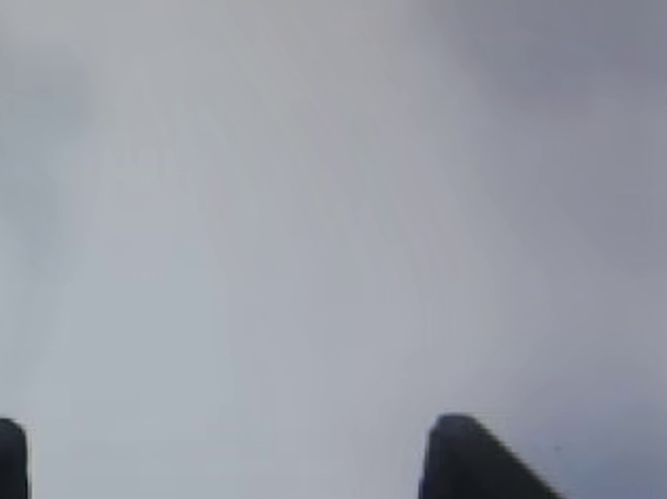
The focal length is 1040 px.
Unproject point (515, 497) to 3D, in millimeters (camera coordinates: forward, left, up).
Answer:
(101, -17, -23)

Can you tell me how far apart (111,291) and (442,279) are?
101 millimetres

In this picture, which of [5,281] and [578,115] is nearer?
[5,281]

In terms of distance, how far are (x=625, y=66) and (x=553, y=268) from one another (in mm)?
65

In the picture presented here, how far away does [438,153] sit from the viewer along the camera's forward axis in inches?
12.69

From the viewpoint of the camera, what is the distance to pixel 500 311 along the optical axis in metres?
0.330

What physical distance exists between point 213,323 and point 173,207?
3.7cm

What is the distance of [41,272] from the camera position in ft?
0.990

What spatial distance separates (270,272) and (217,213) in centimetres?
2.4

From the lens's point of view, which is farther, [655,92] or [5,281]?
[655,92]

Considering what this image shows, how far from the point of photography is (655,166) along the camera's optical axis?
336 mm

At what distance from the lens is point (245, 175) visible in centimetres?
31.2

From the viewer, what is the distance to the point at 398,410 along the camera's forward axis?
326 millimetres

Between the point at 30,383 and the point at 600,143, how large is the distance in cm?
18.7

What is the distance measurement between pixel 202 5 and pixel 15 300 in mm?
104

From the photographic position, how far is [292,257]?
1.037 ft

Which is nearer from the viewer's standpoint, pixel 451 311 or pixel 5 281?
pixel 5 281

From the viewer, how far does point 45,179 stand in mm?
300

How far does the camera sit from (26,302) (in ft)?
0.990

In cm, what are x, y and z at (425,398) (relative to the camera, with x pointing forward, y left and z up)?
(32.7, -2.8, -4.5)

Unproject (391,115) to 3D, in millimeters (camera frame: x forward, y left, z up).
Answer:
(319, -17, 41)
